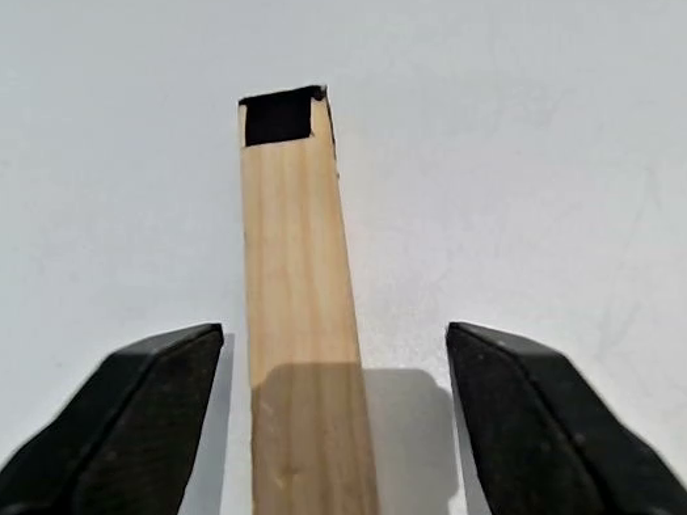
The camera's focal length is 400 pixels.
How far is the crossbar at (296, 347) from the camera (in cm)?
9.7
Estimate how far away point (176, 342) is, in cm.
8.6
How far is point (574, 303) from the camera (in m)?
0.110
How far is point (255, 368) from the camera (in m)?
0.094
